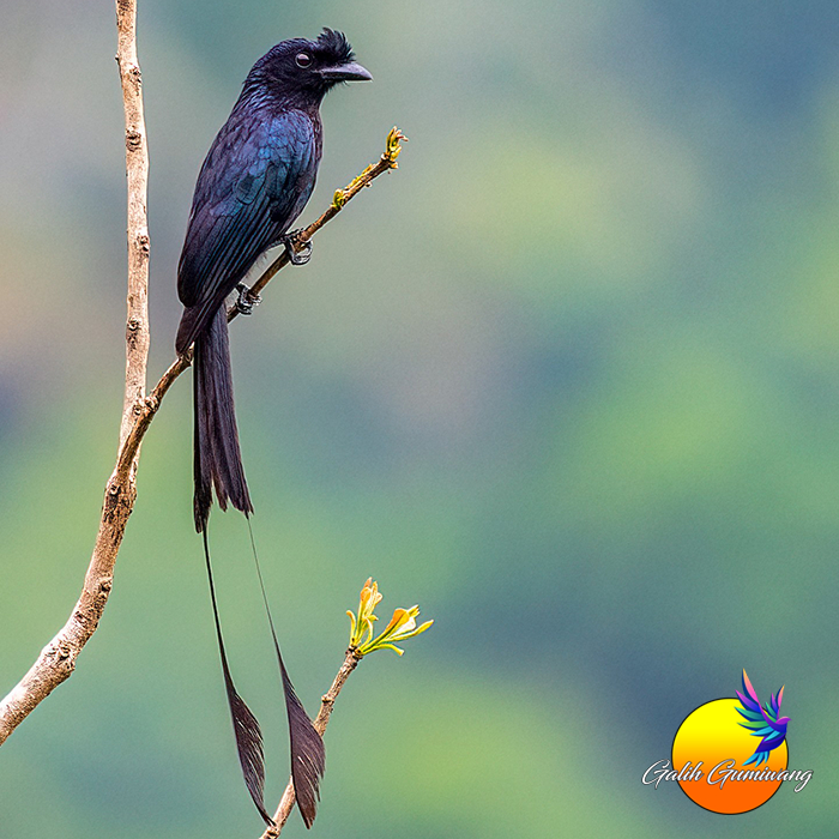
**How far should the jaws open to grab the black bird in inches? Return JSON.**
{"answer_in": 3.1}

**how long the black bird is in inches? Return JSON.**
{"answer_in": 17.5}

